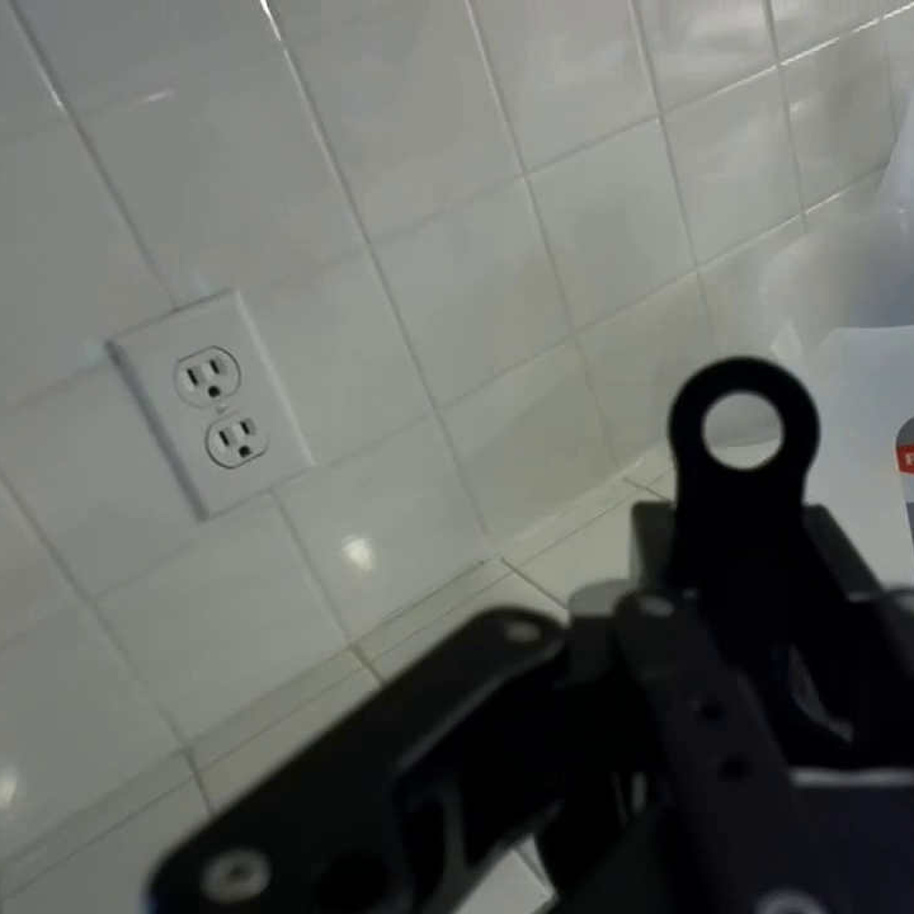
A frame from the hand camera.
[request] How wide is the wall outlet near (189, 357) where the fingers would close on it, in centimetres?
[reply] 6.8 centimetres.
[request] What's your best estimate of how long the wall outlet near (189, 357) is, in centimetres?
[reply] 11.1 centimetres.
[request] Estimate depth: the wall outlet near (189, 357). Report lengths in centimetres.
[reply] 49.6 centimetres.
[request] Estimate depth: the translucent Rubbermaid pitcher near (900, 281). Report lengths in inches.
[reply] 16.5 inches.
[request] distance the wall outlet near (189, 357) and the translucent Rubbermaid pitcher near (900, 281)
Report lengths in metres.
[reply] 0.360 metres.
